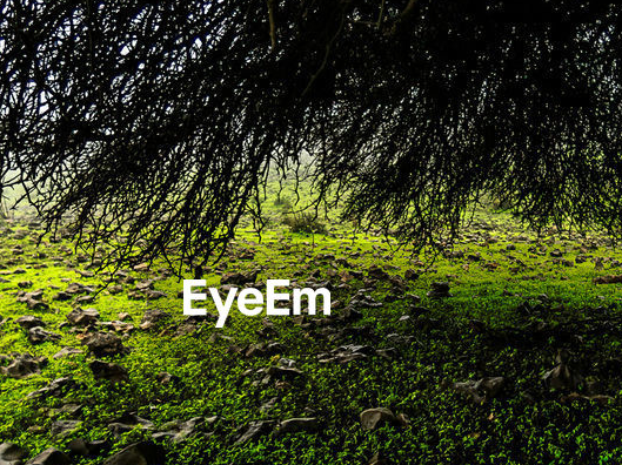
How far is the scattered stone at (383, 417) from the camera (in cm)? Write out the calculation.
Edge pixels: (360, 425), (409, 420)
Actual span: about 30.1 cm
Span in pixels = sqrt((409 - 360)^2 + (425 - 420)^2) = 49 px
Focal length: about 500 px
Depth = focal length * actual span / span in pixels = 500 * 30.1 / 49 = 307.1 cm
